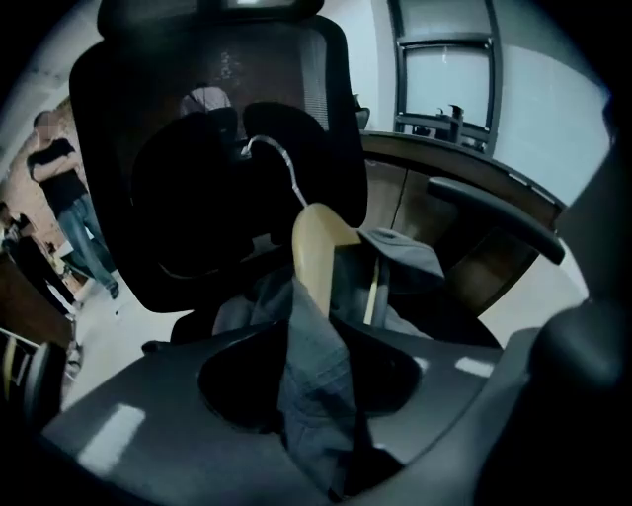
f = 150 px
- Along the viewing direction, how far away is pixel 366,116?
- Pixel 366,116 sits about 1052 mm away.
